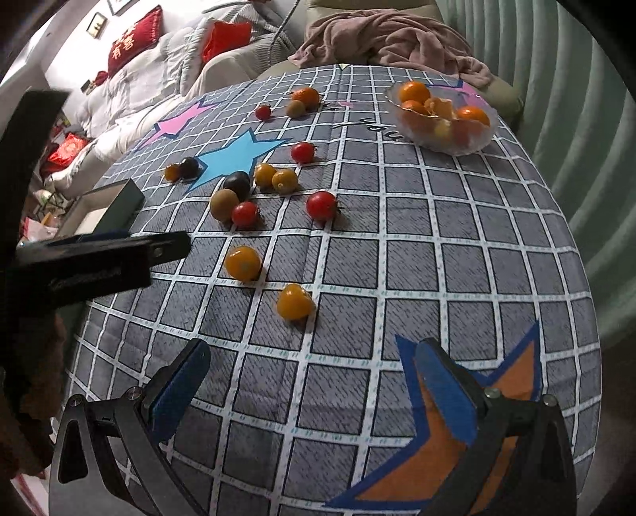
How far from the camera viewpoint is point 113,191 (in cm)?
25.5

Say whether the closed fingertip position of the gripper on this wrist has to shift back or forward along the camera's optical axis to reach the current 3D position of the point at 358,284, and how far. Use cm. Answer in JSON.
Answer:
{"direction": "forward", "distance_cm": 1.9}

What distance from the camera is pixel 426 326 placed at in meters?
0.127

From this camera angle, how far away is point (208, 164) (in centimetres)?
25.8

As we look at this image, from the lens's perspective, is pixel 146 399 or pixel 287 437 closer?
pixel 146 399

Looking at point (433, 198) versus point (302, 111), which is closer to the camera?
point (433, 198)

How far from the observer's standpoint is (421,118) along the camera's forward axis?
0.174 meters

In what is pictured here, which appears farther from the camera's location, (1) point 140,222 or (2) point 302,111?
(2) point 302,111

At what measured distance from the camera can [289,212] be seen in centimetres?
18.7

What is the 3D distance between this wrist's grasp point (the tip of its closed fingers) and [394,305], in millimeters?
51

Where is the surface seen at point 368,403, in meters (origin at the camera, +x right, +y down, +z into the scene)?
(0.029, 0.069, 0.112)

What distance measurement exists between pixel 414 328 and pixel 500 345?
59mm

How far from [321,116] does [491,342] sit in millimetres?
304

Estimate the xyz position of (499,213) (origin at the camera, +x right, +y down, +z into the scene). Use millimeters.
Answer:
(157, -48, 156)

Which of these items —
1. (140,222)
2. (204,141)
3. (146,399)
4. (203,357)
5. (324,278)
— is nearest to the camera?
(146,399)

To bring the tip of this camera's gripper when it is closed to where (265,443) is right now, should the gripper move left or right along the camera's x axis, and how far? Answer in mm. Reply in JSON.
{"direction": "left", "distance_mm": 26}

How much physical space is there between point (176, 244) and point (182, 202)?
0.116 meters

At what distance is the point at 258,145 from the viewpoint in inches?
10.08

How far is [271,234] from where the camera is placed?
0.179 m

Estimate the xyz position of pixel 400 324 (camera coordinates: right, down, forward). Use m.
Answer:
(0.050, 0.030, 0.131)

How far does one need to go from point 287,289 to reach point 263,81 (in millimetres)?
554

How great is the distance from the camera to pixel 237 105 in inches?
14.30

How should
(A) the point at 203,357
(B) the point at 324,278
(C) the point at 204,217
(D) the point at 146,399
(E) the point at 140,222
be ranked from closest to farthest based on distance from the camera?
(D) the point at 146,399 < (A) the point at 203,357 < (B) the point at 324,278 < (C) the point at 204,217 < (E) the point at 140,222

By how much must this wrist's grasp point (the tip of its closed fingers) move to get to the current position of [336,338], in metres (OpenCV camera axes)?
(0.013, 0.001, 0.004)

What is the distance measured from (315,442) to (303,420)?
1.4 cm

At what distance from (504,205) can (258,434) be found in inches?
9.90

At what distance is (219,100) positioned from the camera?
16.38 inches
